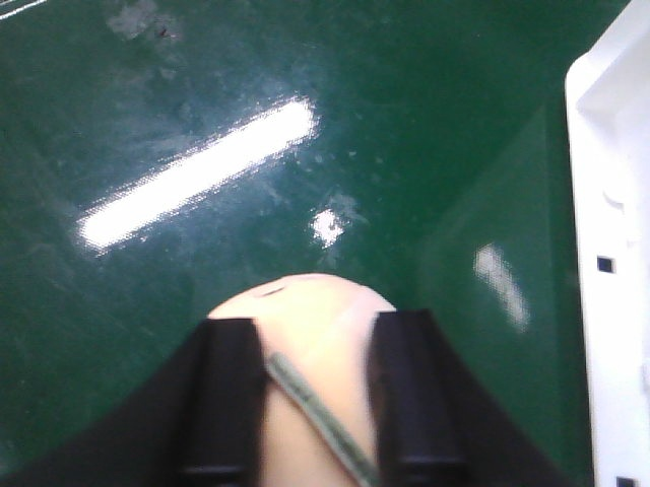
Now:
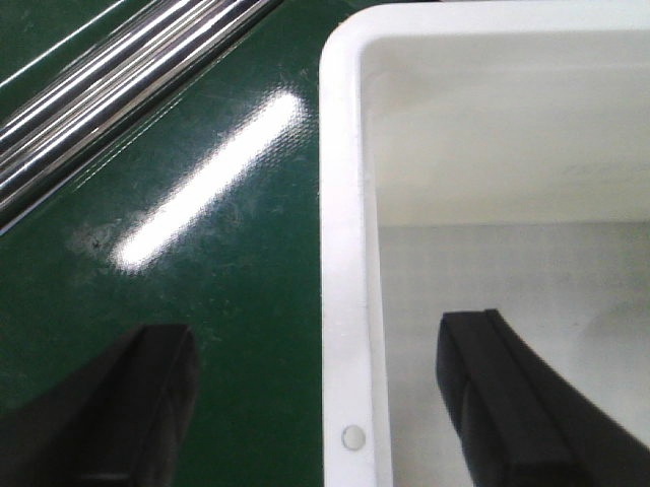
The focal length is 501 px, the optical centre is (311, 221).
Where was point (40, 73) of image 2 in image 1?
out of view
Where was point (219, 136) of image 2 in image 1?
out of view
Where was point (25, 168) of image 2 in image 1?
out of view
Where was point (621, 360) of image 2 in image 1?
out of view
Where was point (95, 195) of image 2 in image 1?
out of view
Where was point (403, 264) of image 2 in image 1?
out of view
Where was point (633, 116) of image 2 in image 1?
out of view
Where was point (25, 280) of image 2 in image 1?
[25, 61]
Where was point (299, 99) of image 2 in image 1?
out of view
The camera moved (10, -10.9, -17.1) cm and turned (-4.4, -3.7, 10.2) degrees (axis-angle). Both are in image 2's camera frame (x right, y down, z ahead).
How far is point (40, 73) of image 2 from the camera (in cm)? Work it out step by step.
In image 1: out of view, so can't triangulate
Depth: about 45.5 cm
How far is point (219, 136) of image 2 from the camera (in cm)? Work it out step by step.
In image 1: out of view, so can't triangulate
Depth: about 42.5 cm
